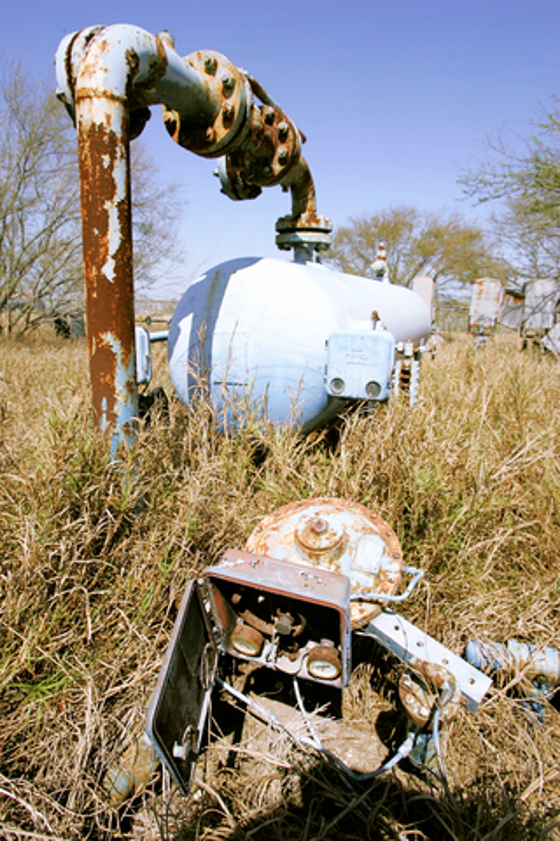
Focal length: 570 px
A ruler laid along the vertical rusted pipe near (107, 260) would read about 1.21 meters.
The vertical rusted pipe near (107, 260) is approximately 0.16 meters in width.
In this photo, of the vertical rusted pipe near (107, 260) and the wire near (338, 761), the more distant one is the vertical rusted pipe.
